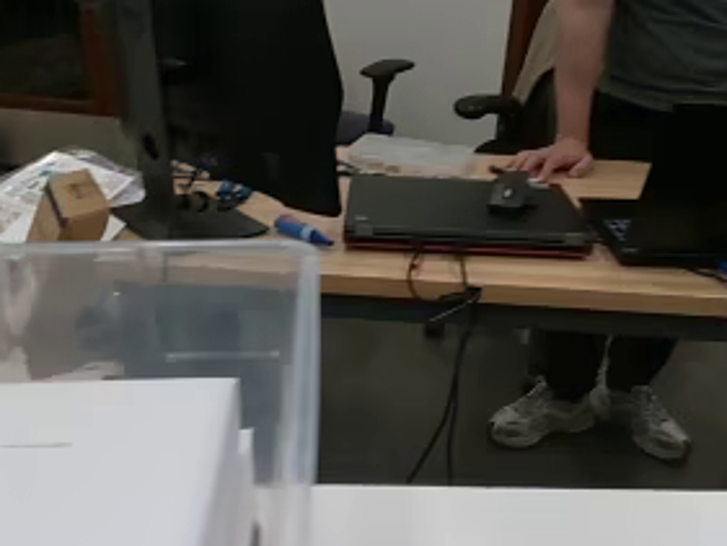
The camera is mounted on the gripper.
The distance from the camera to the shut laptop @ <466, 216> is 45.2 inches.
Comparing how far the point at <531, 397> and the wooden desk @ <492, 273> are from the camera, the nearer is the wooden desk @ <492, 273>.
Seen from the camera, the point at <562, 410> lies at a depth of 77.8 inches.
